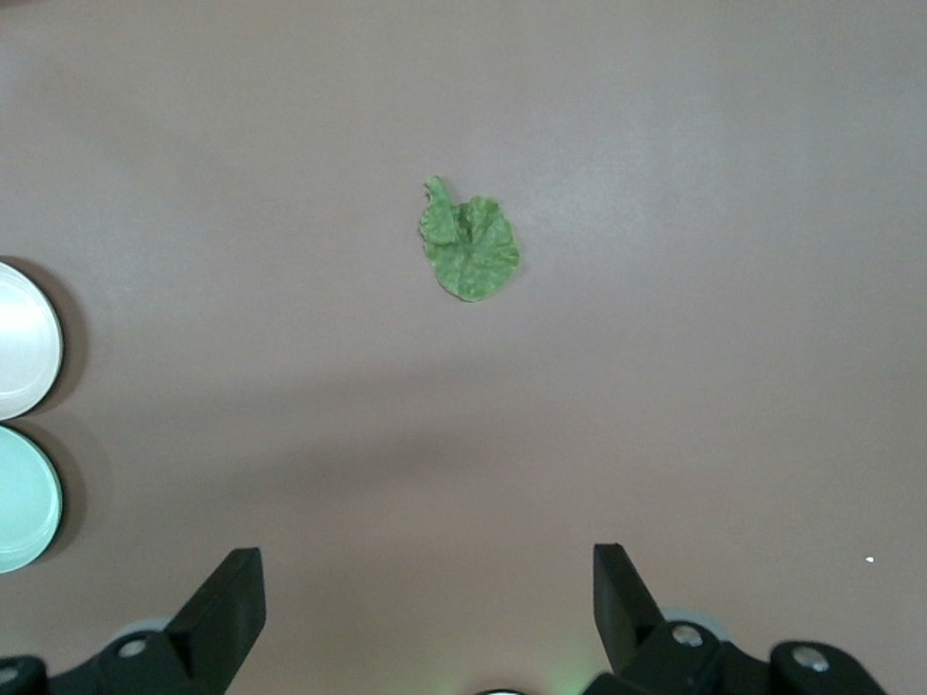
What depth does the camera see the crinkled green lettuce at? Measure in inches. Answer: It's about 25.4 in away.
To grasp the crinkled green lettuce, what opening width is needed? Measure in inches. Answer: That'd be about 3.8 in.
